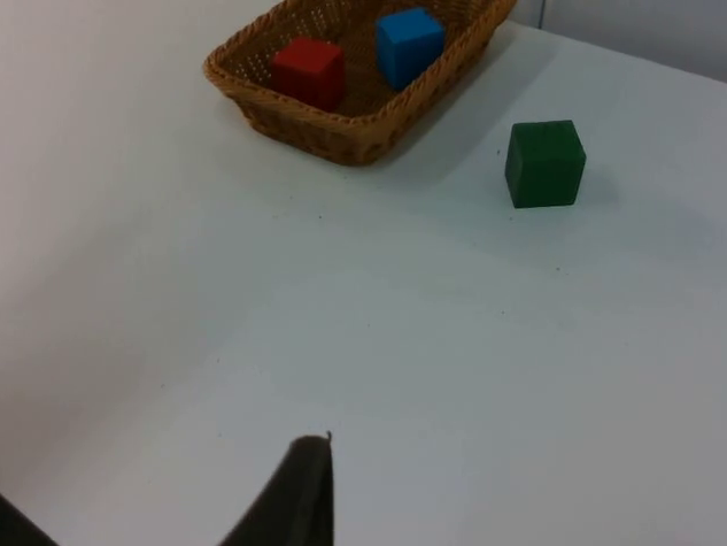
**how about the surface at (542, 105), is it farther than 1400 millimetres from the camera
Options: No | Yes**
No

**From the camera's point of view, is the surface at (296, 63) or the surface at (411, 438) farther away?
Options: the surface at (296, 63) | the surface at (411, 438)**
the surface at (296, 63)

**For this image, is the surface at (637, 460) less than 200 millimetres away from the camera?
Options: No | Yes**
No

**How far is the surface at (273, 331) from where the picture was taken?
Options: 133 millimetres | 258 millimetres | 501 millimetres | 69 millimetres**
501 millimetres

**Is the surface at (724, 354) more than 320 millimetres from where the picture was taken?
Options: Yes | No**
Yes

